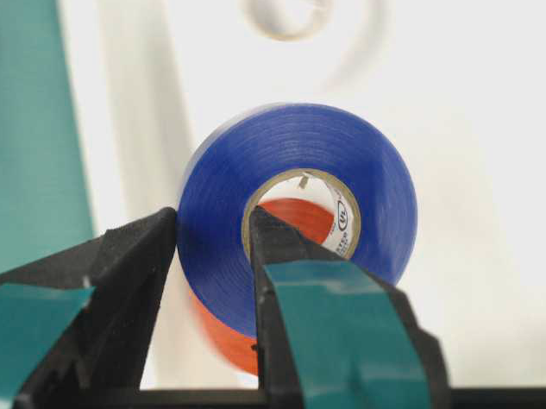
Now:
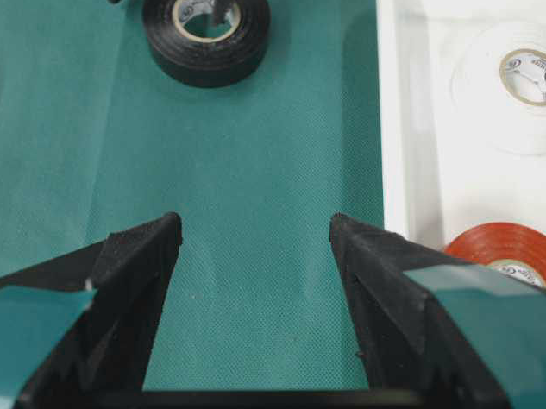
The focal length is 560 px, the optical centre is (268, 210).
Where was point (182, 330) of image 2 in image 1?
out of view
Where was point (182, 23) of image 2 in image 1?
out of view
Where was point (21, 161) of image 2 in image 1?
out of view
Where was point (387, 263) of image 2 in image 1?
on the gripper
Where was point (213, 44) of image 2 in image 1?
out of view
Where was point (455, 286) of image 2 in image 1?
on the gripper
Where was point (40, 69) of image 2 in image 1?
out of view
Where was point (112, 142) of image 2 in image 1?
out of view
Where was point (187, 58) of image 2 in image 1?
out of view
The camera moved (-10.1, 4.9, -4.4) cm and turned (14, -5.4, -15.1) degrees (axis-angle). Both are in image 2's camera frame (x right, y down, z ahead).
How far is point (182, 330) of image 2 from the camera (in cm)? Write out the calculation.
Same point in image 1: out of view, so can't triangulate
Estimated depth ≈ 26.6 cm
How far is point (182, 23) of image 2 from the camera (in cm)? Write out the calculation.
Same point in image 1: out of view, so can't triangulate
Estimated depth ≈ 31.5 cm
